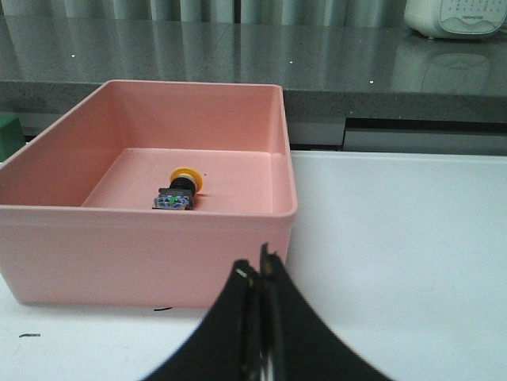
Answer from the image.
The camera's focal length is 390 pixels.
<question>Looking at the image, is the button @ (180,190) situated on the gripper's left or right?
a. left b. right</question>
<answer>a. left</answer>
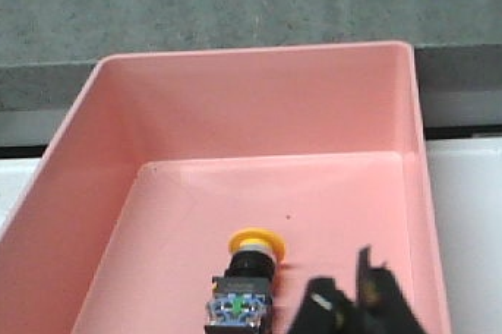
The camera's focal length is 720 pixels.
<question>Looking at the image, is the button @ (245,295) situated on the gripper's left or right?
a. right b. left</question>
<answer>b. left</answer>
